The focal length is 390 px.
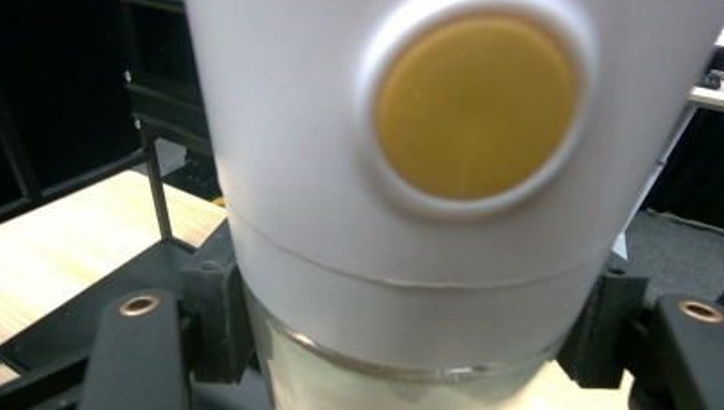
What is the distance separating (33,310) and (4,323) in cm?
2.2

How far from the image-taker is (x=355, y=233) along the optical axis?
0.049 metres

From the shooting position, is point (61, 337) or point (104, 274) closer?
point (61, 337)

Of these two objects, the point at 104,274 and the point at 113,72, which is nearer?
the point at 113,72

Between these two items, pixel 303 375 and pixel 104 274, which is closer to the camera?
pixel 303 375

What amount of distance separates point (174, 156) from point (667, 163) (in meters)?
2.233

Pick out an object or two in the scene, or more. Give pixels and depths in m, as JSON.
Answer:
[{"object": "white lid", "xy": [398, 222], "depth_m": 0.047}]

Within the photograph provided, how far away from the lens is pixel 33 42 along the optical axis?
10.48 inches

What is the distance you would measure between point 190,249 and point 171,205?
117mm

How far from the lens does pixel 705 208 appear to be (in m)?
1.742

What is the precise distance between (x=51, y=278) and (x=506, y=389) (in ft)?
1.603

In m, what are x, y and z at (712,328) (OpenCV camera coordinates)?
(0.055, 0.019, 0.062)

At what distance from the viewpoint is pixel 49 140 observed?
298mm

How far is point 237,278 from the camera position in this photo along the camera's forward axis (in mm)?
75

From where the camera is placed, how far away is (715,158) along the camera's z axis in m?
1.624

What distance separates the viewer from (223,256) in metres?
0.076

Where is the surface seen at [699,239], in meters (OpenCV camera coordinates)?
(1.483, 0.150, 1.723)

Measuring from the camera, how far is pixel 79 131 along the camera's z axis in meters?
0.316
